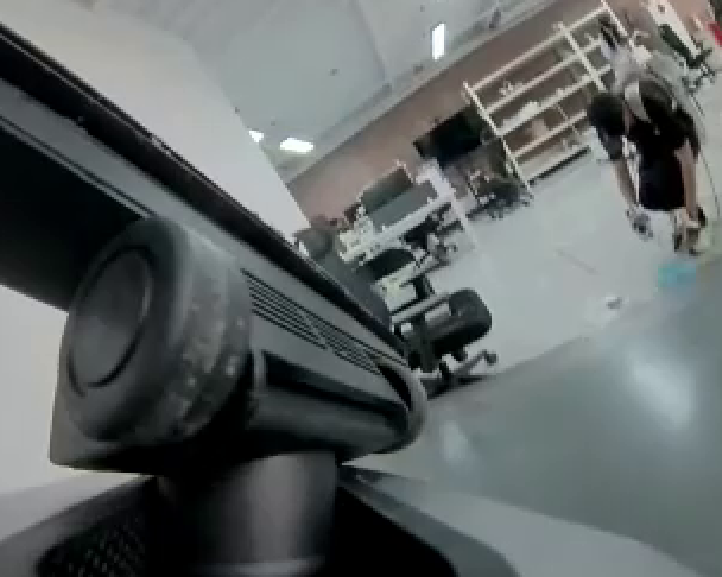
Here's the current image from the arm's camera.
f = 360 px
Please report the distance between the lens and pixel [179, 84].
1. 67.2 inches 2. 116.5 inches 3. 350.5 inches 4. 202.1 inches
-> 1.
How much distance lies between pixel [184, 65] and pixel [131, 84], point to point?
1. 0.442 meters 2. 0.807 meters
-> 2.
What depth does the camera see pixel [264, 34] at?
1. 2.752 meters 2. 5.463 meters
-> 1.
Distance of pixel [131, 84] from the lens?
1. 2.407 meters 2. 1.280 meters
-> 2.
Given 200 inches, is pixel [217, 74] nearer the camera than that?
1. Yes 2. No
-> 1.
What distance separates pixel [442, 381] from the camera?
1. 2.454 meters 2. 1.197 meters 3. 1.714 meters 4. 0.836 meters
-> 3.
